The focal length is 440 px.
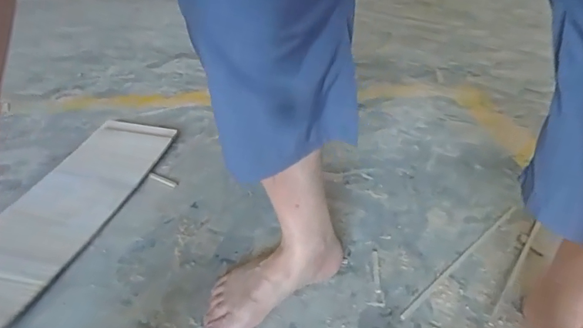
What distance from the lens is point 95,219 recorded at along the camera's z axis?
811 mm

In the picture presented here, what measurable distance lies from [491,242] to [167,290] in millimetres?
573

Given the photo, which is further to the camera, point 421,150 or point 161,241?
point 421,150

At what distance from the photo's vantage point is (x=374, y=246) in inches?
30.82

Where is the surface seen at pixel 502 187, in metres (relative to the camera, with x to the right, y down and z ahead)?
(0.451, 0.051, 0.930)

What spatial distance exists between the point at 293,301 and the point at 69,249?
39.1 centimetres

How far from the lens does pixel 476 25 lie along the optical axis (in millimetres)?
1817

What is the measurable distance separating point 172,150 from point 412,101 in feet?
2.287

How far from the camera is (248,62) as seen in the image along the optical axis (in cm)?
42.3

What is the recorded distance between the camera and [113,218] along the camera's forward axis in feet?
2.694

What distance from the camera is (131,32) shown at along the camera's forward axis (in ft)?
5.423

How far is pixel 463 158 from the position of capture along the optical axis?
3.342 feet

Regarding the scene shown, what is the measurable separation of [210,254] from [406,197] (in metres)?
0.414

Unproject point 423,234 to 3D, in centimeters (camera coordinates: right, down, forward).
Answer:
(24.6, 13.1, 81.4)

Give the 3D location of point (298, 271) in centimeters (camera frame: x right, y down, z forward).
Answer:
(1.0, 16.0, 64.6)

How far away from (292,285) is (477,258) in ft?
1.103

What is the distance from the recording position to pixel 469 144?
1062 mm

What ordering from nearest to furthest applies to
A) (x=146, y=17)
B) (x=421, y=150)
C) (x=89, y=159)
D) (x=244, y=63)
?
(x=244, y=63) < (x=89, y=159) < (x=421, y=150) < (x=146, y=17)

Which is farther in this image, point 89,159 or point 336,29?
point 89,159

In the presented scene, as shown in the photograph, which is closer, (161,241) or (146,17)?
(161,241)

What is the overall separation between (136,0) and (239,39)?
6.251ft

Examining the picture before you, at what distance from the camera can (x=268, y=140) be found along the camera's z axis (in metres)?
0.477

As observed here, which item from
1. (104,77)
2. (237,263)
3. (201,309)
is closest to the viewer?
(201,309)
